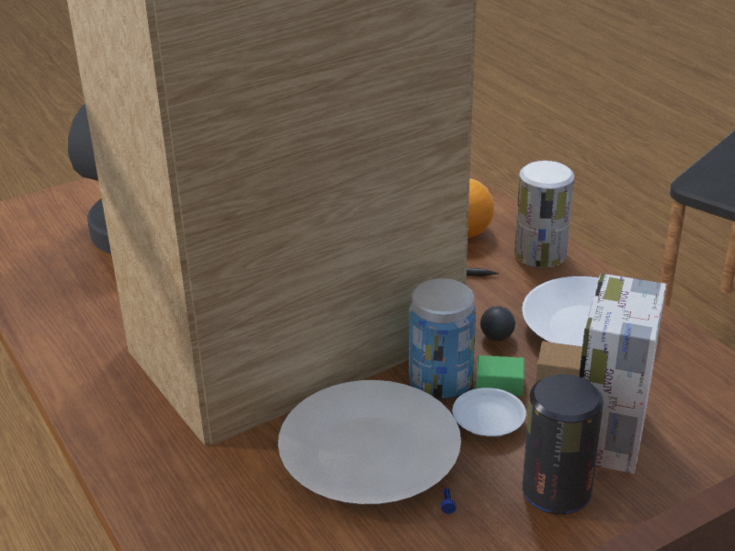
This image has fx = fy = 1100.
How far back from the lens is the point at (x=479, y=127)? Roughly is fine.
roughly 354cm
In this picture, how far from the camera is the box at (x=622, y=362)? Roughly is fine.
roughly 101cm
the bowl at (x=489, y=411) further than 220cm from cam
no
